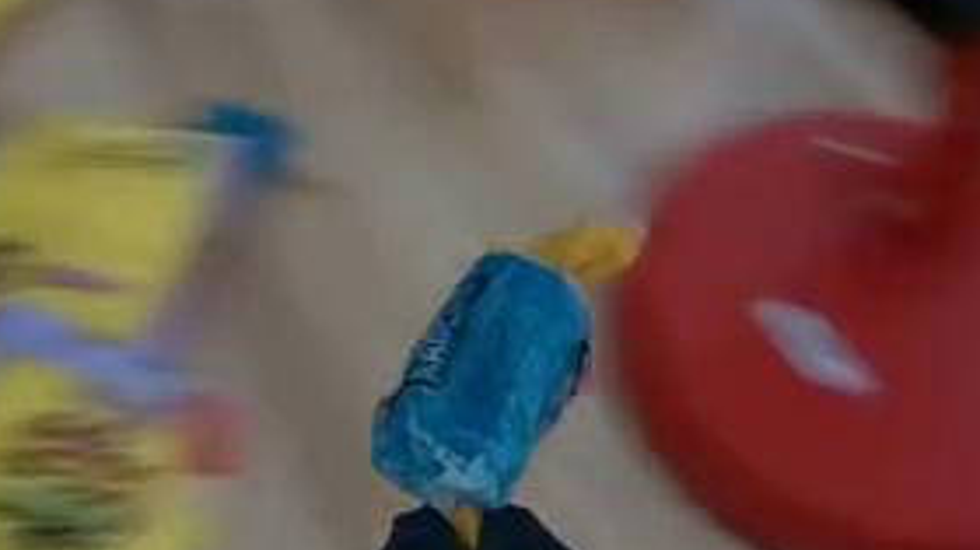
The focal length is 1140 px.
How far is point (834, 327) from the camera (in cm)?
29.9
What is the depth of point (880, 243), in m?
0.31
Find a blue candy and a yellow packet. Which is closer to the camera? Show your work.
Blue candy: pixel (498, 359), depth: about 11.2 cm
Yellow packet: pixel (85, 208), depth: about 32.8 cm
Comparison: 11.2 < 32.8
Closer: blue candy
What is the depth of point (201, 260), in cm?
33.1
